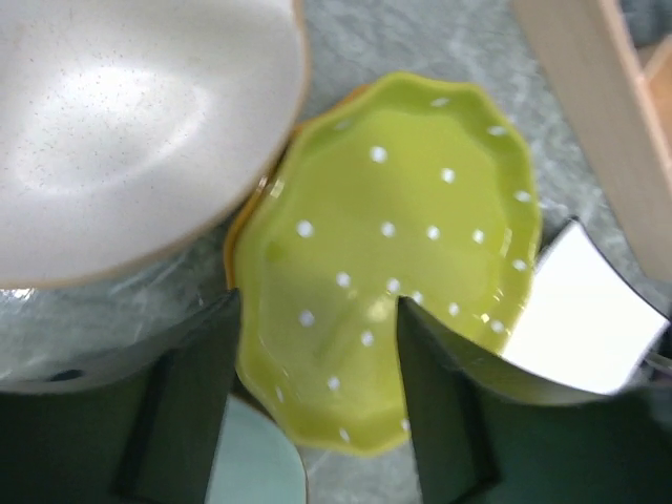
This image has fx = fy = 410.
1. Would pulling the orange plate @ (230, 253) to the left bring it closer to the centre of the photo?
no
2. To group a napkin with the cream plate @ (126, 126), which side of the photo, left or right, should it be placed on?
left
